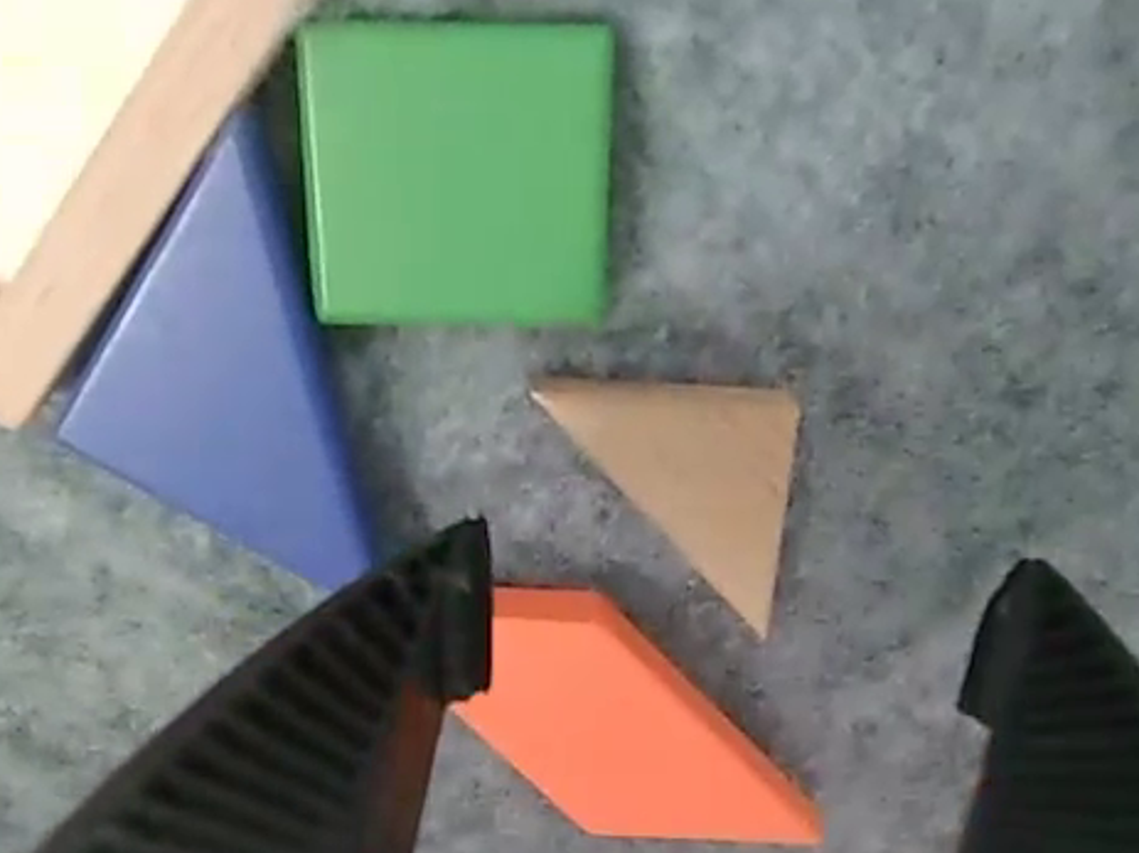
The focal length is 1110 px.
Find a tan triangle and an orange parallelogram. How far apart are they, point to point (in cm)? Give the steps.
Tan triangle: at (690, 470), depth ≈ 14.7 cm
Orange parallelogram: at (631, 738), depth ≈ 15.7 cm
Difference in the image plane ≈ 3.9 cm
Depth difference = 15.7 - 14.7 = 1.0 cm
Total distance = sqrt(difference in the image plane^2 + depth difference^2) = sqrt(3.9^2 + 1.0^2) = 4.0 cm
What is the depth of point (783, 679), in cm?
16.2
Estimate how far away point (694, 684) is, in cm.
16.2
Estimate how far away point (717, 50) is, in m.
0.131
